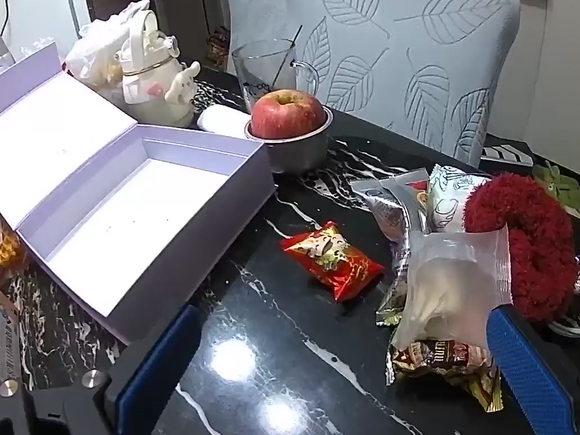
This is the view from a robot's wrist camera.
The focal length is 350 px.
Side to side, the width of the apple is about 8 centimeters.
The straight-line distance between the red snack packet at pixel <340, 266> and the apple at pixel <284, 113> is 17 centimeters.
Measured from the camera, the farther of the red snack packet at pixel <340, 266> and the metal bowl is the metal bowl.
